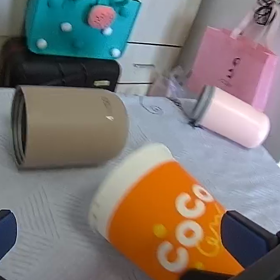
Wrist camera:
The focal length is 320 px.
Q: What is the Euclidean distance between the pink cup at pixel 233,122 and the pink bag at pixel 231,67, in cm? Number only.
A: 66
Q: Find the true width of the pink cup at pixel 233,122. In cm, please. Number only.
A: 6
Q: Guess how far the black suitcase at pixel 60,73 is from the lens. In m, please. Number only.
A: 0.86
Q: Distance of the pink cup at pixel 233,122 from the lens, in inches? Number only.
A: 18
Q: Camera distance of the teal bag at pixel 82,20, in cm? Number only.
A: 80
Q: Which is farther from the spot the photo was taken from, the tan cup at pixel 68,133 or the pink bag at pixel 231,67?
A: pink bag
